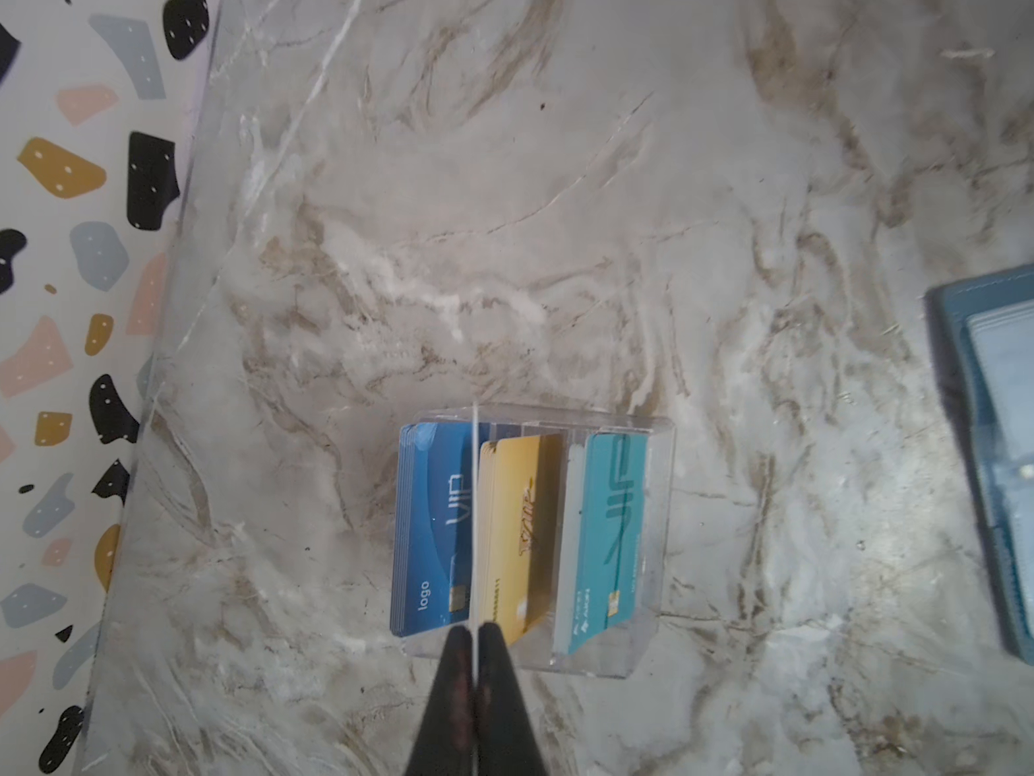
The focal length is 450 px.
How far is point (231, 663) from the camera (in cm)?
29.9
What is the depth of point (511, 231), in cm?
24.1
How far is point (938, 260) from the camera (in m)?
0.197
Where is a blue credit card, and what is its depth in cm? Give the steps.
Pixel: (606, 590)
Opposite edges: (601, 631), (619, 433)
Apparent size = sqrt((619 - 601)^2 + (631 - 433)^2) = 199 px
Real size: about 8.5 cm
Distance from the camera = focal length * real size / apparent size = 450 * 8.5 / 199 = 19.2 cm
